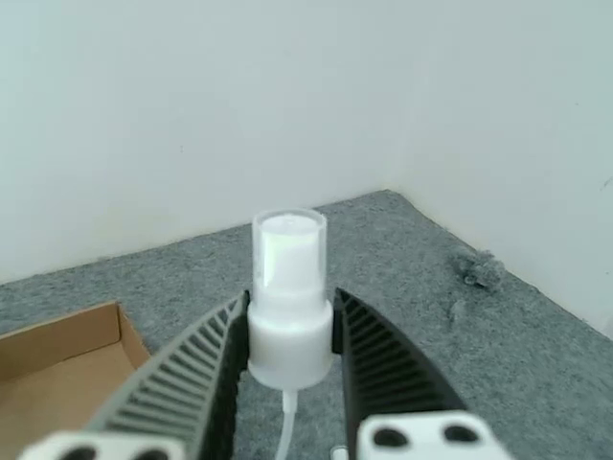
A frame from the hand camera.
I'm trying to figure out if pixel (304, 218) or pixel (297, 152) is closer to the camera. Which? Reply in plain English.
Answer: The nearer to the camera, of pixel (304, 218) and pixel (297, 152), is pixel (304, 218).
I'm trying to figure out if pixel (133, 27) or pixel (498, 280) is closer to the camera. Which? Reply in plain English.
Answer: The nearer to the camera, of pixel (133, 27) and pixel (498, 280), is pixel (133, 27).
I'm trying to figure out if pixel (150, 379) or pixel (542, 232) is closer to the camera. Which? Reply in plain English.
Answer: The nearer to the camera, of pixel (150, 379) and pixel (542, 232), is pixel (150, 379).
